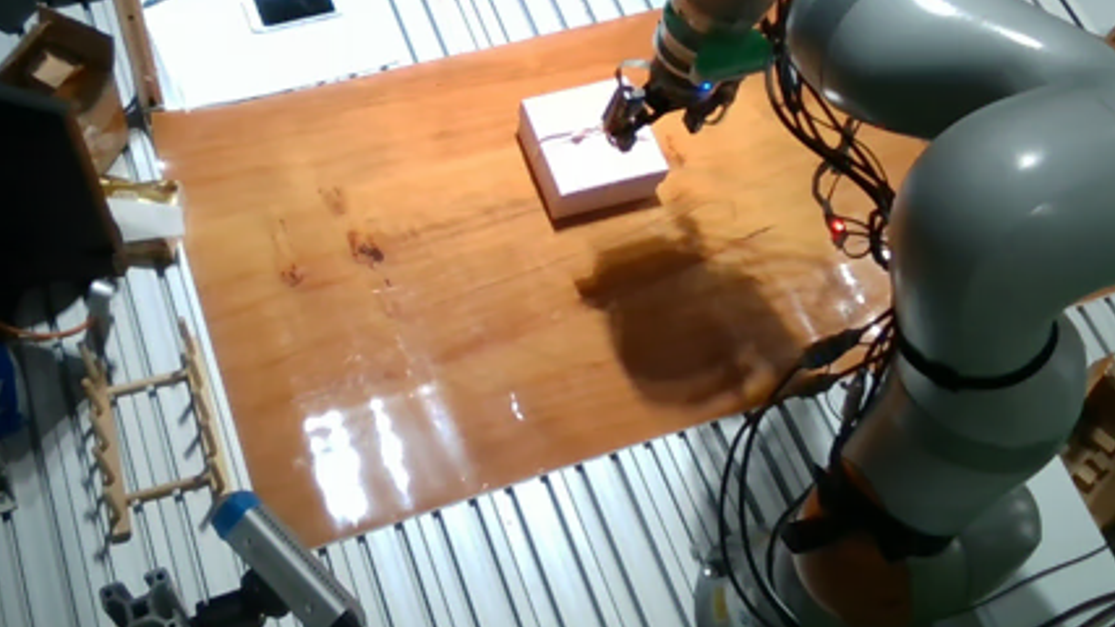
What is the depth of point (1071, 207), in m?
0.69
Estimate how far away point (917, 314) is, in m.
0.77
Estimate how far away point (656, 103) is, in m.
1.25
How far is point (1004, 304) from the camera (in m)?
0.72
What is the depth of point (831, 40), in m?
0.85
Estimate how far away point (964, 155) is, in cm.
71.5
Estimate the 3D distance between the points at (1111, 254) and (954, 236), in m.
0.09
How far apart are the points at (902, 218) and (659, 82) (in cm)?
50.6
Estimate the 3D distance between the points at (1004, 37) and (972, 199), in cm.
16.0
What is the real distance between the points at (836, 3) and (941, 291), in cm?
23.8
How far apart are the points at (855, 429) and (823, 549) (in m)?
0.10
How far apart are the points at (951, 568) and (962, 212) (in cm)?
35.3
